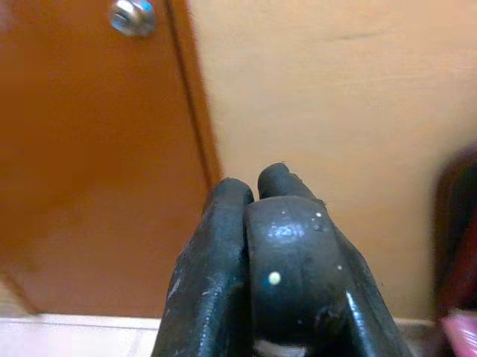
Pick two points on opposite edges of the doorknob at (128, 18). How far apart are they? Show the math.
Actual size ≈ 6.8 cm
Endpoints: (109, 18), (154, 18)
Apparent size = 154 - 109 = 45 px
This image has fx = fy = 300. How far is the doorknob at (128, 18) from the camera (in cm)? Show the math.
Distance = focal length · actual size / apparent size = 300 · 6.8 / 45 = 45.3 cm
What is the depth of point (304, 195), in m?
0.08
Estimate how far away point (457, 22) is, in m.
0.42
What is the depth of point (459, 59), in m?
0.45
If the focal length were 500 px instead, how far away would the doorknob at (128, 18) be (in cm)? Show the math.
Distance = focal length · actual size / apparent size = 500 · 6.8 / 45 = 75.6 cm
